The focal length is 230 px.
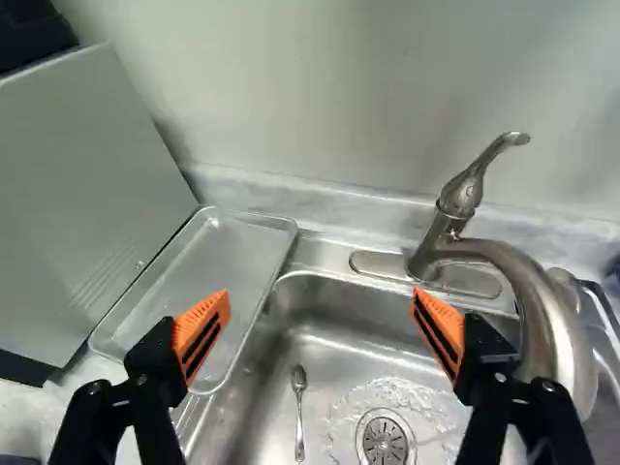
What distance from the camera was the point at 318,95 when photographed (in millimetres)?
327

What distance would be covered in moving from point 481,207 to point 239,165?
17.66 inches

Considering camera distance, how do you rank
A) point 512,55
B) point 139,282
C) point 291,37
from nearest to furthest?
point 512,55 → point 291,37 → point 139,282

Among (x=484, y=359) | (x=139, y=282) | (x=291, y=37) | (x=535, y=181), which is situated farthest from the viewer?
(x=139, y=282)

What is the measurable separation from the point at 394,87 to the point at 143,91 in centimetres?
41.8

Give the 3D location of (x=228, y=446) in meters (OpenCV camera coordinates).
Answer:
(-0.136, 0.302, 0.338)

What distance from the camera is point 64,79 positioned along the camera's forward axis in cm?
23.7

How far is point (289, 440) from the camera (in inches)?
16.66

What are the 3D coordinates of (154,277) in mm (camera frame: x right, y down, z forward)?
(-292, 60, 405)

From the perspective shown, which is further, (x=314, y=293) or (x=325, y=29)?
(x=314, y=293)

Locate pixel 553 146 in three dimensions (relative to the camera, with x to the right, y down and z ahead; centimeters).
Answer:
(31.2, -13.0, 29.6)

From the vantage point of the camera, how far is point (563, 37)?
0.715 ft

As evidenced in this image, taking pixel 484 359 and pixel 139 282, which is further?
pixel 139 282

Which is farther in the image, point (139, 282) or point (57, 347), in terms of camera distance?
point (139, 282)

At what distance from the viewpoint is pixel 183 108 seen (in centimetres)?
39.8

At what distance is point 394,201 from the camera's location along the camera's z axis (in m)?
0.405

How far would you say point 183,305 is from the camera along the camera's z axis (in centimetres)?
37.7

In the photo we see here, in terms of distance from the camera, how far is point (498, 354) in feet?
0.335

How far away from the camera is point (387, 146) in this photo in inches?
14.07

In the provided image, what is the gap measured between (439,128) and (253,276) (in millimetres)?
370

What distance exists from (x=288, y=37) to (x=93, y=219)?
0.343 metres

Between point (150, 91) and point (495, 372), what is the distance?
566mm

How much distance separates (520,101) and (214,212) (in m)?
0.532
